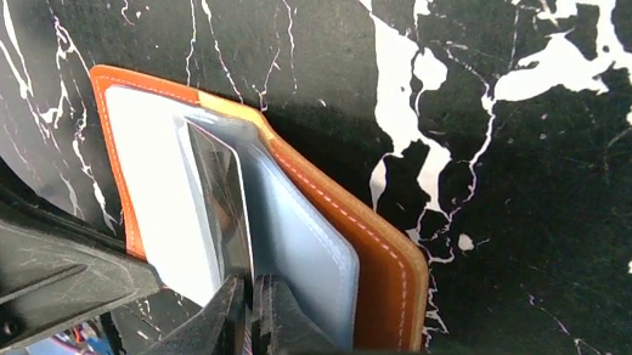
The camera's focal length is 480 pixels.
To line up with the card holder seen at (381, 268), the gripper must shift right.
